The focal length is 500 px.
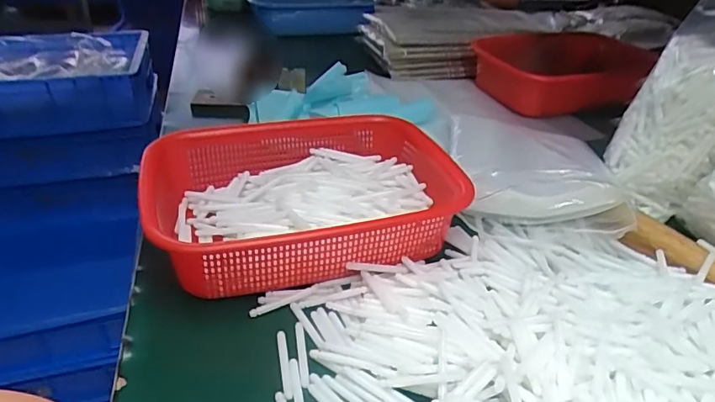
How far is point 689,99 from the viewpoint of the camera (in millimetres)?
481

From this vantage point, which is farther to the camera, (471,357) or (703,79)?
(703,79)

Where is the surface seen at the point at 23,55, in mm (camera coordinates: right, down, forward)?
(-703, -307, 1056)

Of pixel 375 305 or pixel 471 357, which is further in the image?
pixel 375 305

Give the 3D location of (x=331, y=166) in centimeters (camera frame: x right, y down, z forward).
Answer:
(-2.9, -3.7, 55.0)

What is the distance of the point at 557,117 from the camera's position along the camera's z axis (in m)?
0.771

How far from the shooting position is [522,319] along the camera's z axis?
385mm

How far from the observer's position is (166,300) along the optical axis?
41.9 centimetres

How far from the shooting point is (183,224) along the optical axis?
0.496m

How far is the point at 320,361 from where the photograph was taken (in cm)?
36.8

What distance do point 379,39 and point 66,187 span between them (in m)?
0.685

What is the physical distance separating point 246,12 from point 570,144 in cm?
81.7

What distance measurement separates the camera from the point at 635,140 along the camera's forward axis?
1.723ft

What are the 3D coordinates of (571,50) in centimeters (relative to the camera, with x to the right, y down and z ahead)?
(38.2, -26.9, 89.7)

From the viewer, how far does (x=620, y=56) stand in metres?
0.936

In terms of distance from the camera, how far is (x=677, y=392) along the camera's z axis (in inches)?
13.32

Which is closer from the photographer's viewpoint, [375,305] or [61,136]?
[375,305]

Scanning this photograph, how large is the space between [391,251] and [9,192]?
904 mm

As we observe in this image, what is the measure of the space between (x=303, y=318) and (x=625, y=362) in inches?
9.33

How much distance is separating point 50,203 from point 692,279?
1083mm

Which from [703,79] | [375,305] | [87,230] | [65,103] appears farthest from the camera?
[87,230]

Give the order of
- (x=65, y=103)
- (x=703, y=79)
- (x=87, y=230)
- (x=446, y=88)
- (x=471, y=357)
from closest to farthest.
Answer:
1. (x=471, y=357)
2. (x=703, y=79)
3. (x=446, y=88)
4. (x=65, y=103)
5. (x=87, y=230)

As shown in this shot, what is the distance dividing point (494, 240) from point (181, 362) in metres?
0.299
